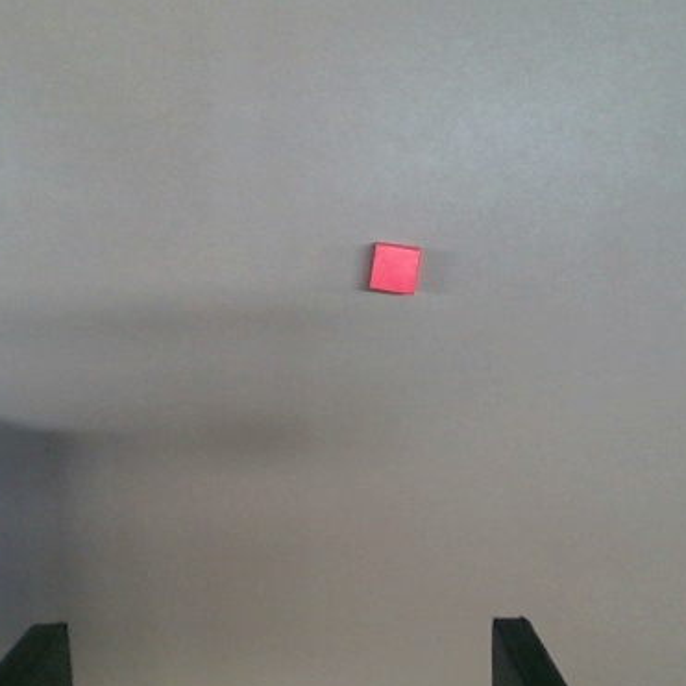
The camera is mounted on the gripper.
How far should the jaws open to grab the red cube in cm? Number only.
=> 3.7
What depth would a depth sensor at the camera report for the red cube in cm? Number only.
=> 55.2
